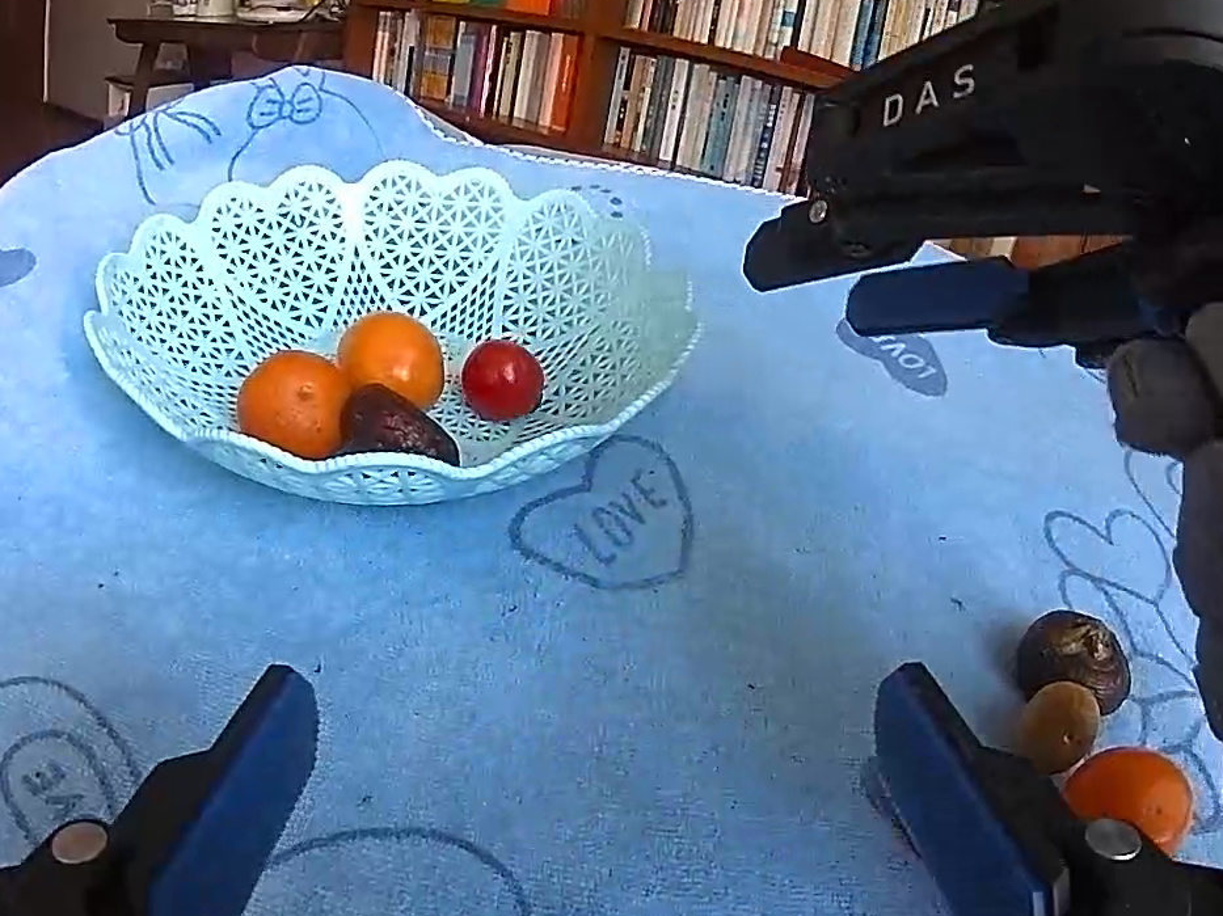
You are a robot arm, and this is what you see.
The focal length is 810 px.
Moving the dark fruit located at (1074, 646) over to the round red tomato located at (500, 380) requires a horizontal shift in the frame to the left.
To place the white lattice basket located at (273, 267) at the round red tomato located at (500, 380), the robot would have to move it horizontally to the right in the image.
toward the dark fruit located at (1074, 646), the camera-relative depth direction for the white lattice basket located at (273, 267): closer
